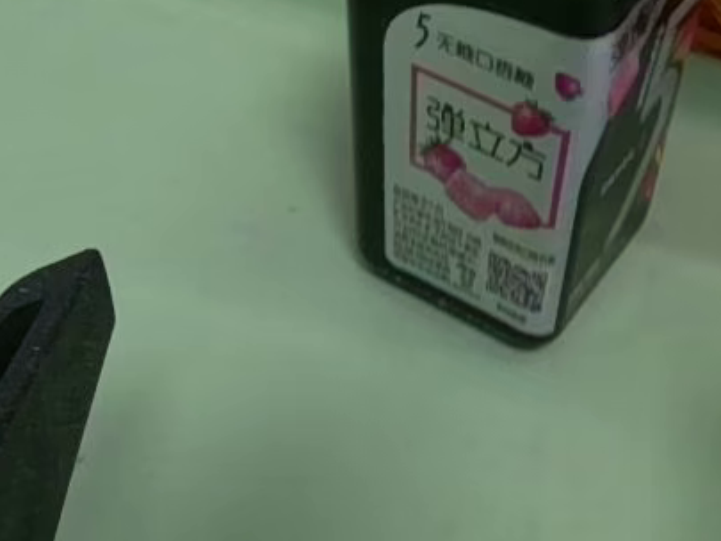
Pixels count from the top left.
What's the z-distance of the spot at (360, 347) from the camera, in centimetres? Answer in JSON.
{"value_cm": 20.2}
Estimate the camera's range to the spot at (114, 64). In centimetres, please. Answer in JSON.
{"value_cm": 24.9}
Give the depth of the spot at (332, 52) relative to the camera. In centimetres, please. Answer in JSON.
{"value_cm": 25.1}
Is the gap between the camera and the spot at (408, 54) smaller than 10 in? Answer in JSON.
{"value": true}
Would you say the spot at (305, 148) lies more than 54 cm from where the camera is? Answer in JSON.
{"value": false}
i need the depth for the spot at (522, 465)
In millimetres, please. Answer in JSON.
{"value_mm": 187}
